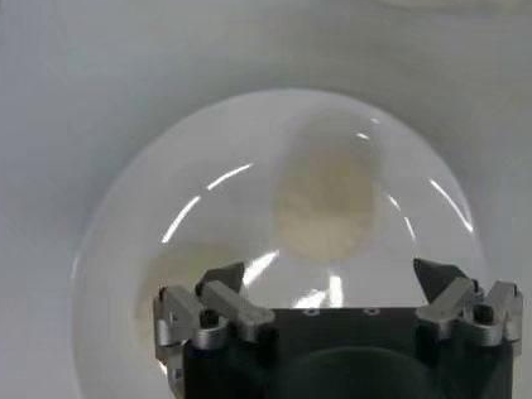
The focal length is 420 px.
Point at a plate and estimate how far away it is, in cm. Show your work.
Position in the image: (190, 217)
Endpoints: (74, 293), (441, 161)
Apparent size = sqrt((441 - 74)^2 + (293 - 161)^2) = 390 px
True size ≈ 27.9 cm
Depth = focal length * true size / apparent size = 420 * 27.9 / 390 = 30.0 cm
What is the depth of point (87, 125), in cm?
29.1
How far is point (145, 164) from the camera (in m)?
0.280
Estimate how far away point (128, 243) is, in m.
0.285
